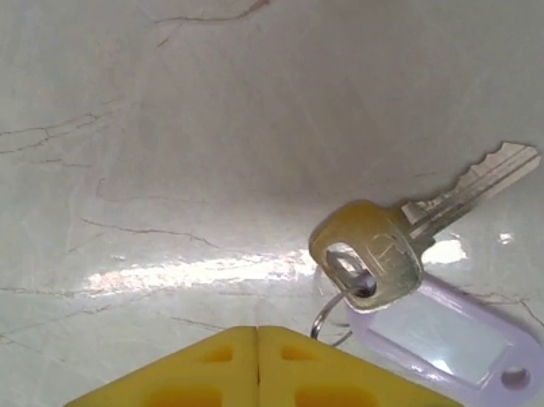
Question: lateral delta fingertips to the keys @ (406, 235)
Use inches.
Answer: Just about 1.3 in right.

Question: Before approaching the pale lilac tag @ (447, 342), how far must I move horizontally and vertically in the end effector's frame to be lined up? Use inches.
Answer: Move 1.8 in right and 0.9 in down.

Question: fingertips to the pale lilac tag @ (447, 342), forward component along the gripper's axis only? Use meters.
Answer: Roughly 0.025 m.

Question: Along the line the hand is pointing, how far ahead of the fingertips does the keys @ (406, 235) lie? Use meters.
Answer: The keys @ (406, 235) is 0.032 m ahead.

